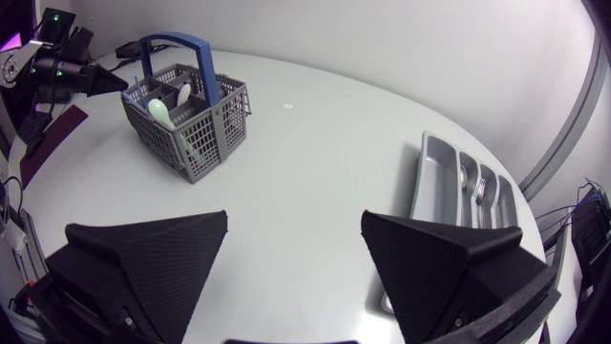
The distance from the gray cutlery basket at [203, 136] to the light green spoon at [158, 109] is 0.081 metres.
